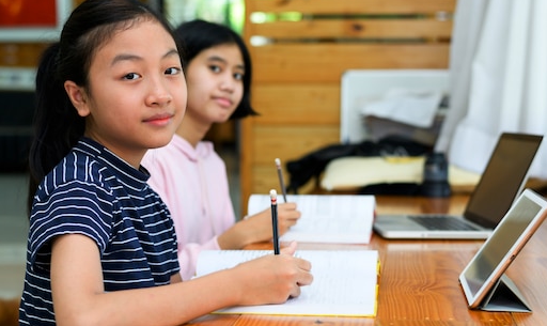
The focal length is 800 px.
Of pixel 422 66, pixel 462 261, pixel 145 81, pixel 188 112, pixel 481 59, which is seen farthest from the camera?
pixel 422 66

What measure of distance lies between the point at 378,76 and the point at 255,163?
2.11ft

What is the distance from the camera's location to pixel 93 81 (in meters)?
1.09

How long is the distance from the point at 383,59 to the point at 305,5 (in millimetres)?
393

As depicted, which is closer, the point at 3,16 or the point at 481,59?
the point at 481,59

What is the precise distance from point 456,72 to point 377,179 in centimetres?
77

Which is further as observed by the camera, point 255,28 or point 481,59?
point 255,28

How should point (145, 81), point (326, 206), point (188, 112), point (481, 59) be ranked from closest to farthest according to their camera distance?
1. point (145, 81)
2. point (326, 206)
3. point (188, 112)
4. point (481, 59)

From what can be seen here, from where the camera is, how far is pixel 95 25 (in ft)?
3.66

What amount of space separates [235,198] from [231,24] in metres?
5.13

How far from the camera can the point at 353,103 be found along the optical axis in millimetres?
3252

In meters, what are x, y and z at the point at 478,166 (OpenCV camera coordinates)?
(0.61, 0.01, 2.35)

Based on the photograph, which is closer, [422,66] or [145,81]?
[145,81]

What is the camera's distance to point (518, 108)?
7.57ft

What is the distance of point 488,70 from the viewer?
2.46m

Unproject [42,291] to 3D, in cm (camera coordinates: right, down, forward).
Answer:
(-30, 17, 106)

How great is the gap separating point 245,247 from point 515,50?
4.02ft

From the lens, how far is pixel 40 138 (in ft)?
4.02

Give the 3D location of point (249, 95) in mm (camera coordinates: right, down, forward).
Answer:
(-66, -185, 2202)

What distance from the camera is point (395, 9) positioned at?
3324 millimetres

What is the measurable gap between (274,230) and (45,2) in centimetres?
752

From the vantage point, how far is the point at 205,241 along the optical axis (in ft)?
6.26

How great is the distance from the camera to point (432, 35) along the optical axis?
131 inches
